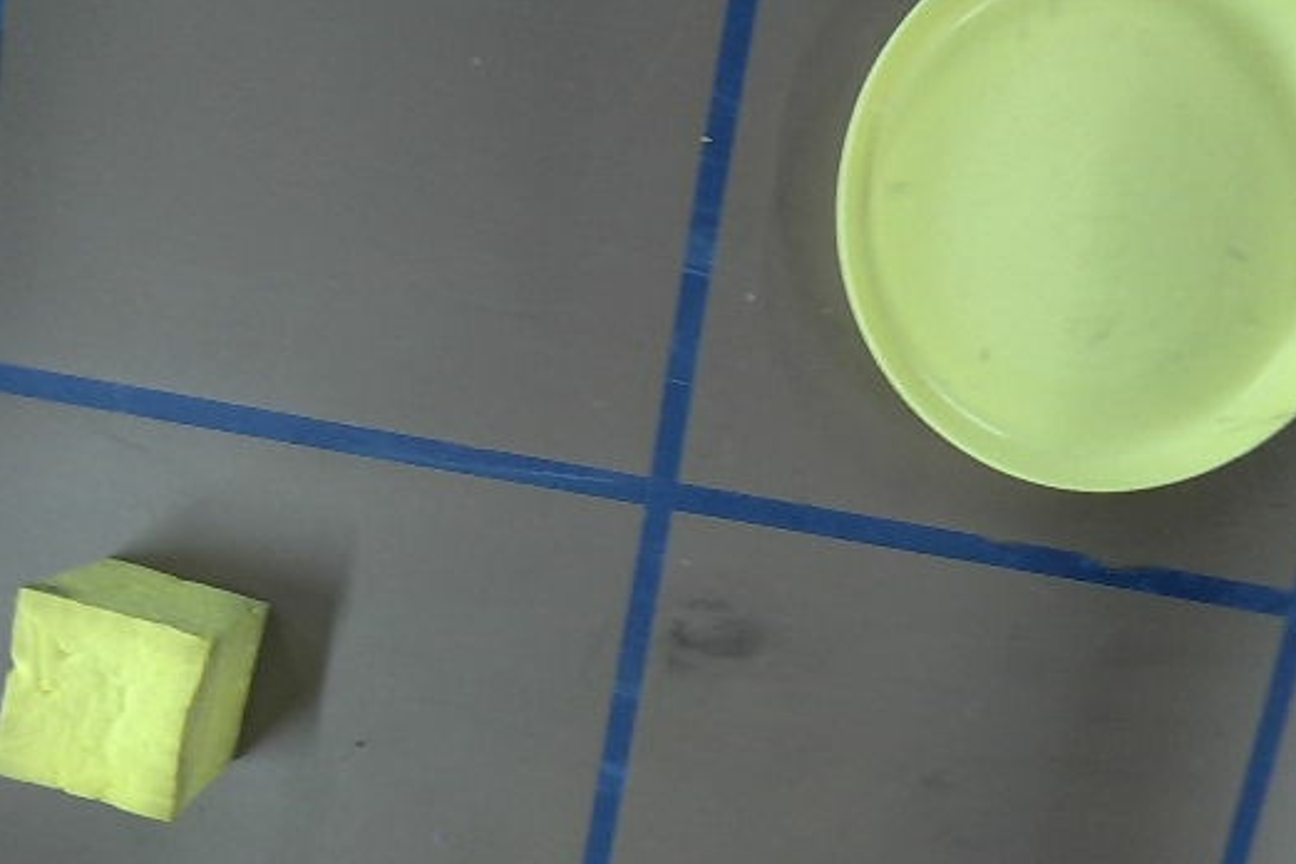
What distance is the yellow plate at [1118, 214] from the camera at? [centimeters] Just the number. 38.8
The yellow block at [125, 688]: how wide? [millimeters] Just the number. 79
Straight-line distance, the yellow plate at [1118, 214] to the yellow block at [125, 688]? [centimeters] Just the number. 35.7
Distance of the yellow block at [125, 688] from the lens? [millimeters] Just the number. 354
